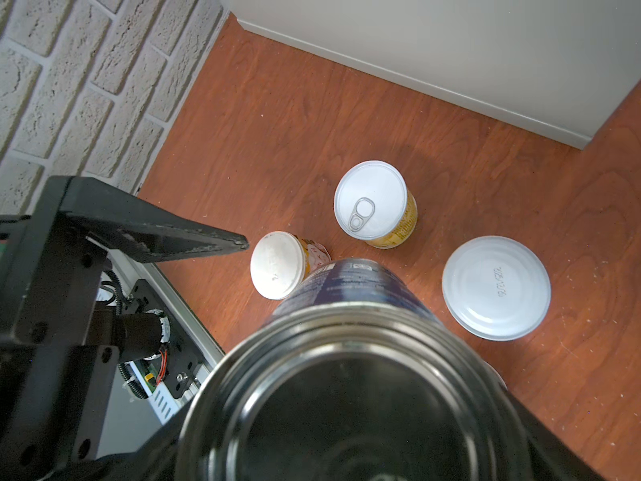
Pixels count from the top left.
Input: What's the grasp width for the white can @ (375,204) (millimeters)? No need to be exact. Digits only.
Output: 74
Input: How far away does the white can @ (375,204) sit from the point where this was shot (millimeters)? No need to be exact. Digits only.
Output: 262
